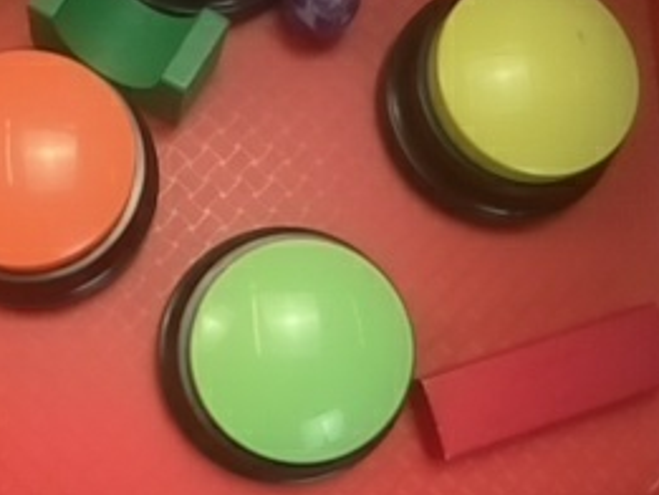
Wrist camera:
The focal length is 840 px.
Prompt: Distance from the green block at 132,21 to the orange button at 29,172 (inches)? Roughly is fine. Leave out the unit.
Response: 3

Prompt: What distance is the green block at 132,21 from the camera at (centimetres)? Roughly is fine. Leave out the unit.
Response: 29

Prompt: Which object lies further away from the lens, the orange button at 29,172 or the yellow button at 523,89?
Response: yellow button

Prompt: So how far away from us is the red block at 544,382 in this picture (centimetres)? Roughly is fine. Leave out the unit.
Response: 31

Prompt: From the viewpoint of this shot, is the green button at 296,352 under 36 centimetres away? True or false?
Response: True

